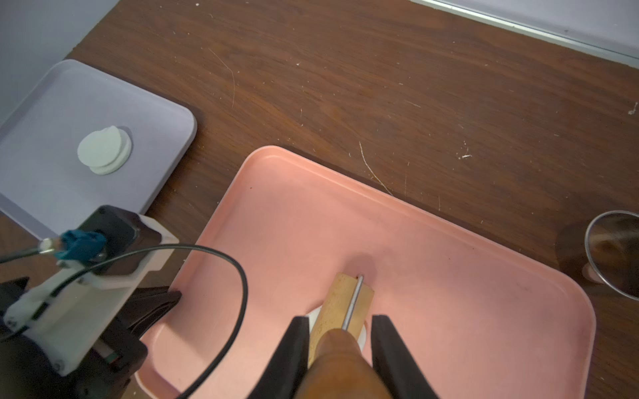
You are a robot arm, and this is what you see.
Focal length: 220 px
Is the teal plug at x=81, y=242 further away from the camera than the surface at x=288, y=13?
no

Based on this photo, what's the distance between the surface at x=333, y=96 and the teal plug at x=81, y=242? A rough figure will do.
around 10 inches

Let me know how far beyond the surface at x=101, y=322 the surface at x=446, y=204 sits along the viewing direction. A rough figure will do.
around 4 inches

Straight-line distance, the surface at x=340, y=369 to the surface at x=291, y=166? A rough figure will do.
around 9 inches

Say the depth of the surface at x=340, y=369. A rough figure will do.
around 3 inches

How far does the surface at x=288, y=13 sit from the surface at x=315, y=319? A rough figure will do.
around 15 inches

